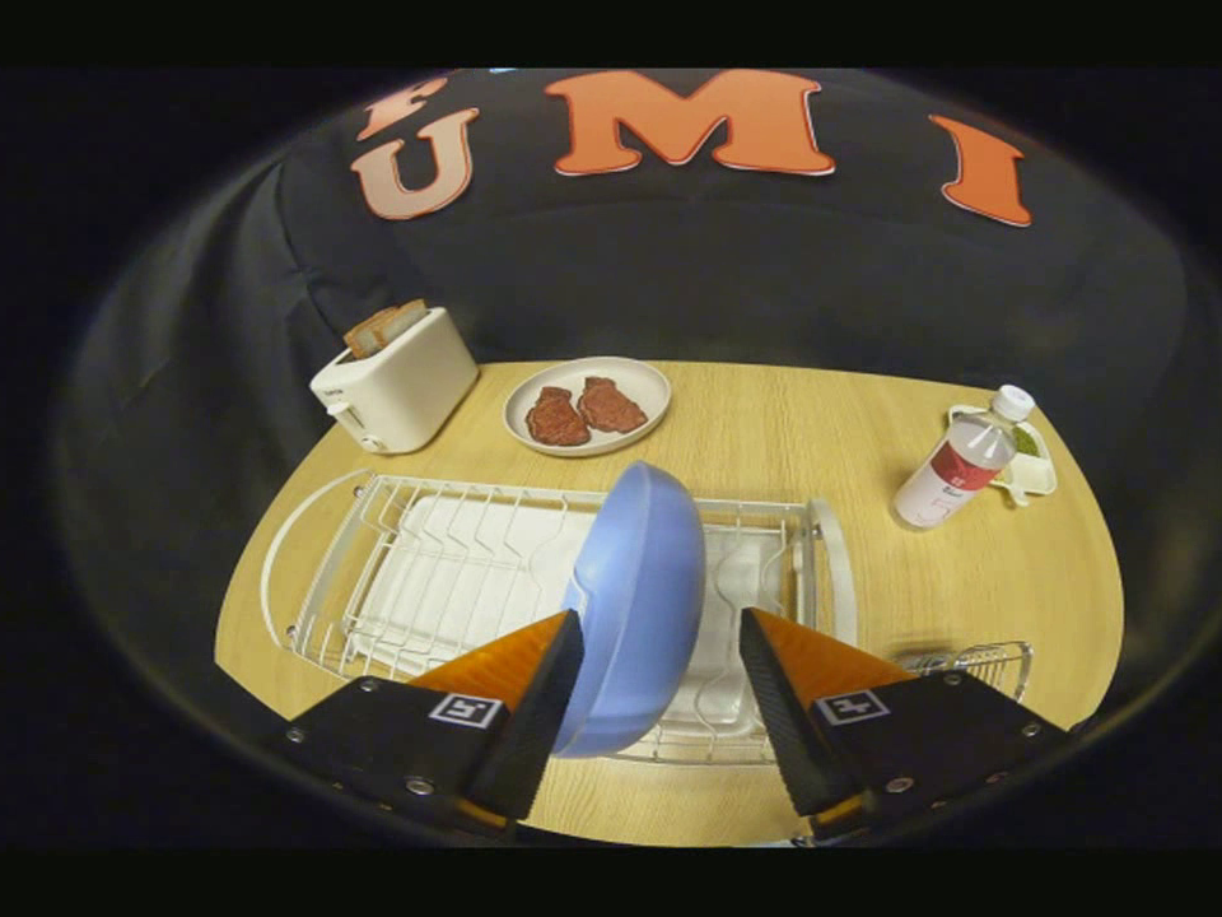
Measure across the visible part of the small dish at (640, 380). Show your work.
True size ≈ 19.1 cm
Edges: (504, 423), (670, 390)
Size in the image = √((670 − 504)² + (423 − 390)²) = 169 px
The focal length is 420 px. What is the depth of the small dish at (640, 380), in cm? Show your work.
Distance from the camera = focal length × true size ÷ size in the image = 420 × 19.1 ÷ 169 = 47.5 cm
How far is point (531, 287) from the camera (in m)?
0.488
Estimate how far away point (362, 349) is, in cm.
36.7
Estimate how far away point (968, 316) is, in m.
0.402
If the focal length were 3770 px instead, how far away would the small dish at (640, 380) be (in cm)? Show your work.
Distance from the camera = focal length × true size ÷ size in the image = 3770 × 19.1 ÷ 169 = 426.1 cm
